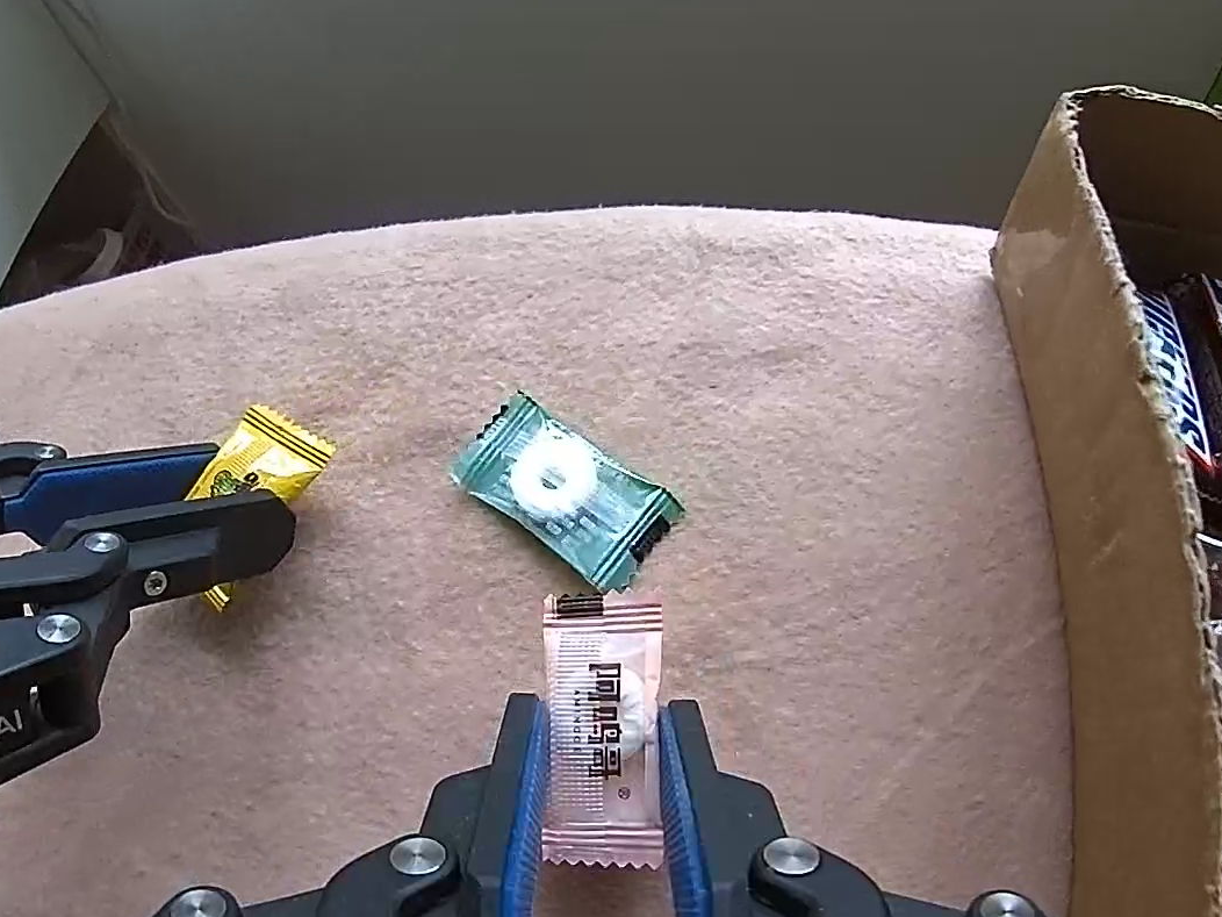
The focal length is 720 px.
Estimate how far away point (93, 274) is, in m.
0.57
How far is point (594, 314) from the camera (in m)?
0.17
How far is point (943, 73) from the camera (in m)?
0.49
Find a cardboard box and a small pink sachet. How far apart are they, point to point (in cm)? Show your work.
Cardboard box: pixel (1134, 188), depth ≈ 12.2 cm
Small pink sachet: pixel (598, 639), depth ≈ 12.8 cm
Difference across the image ≈ 16.8 cm
Depth difference = 12.8 - 12.2 = 0.6 cm
Straight-line distance = sqrt(difference across the image^2 + depth difference^2) = sqrt(16.8^2 + 0.6^2) = 16.8 cm
